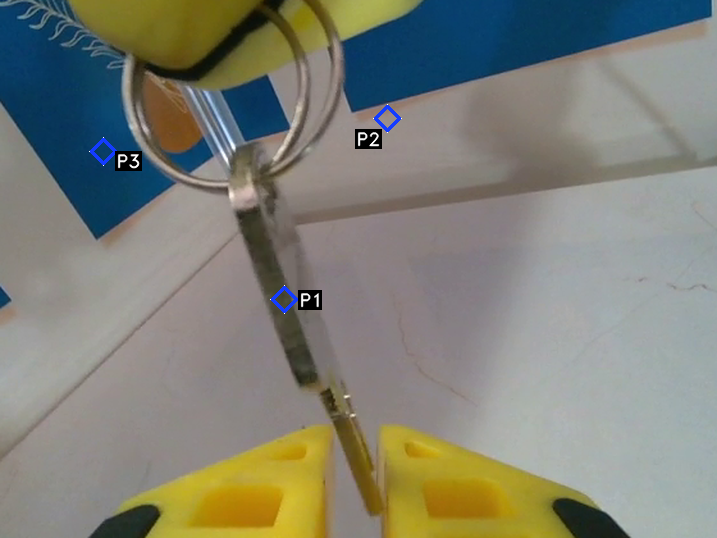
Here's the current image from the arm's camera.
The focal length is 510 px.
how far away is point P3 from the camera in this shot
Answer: about 65 cm
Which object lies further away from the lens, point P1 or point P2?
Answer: point P2
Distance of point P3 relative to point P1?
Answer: about 70 cm
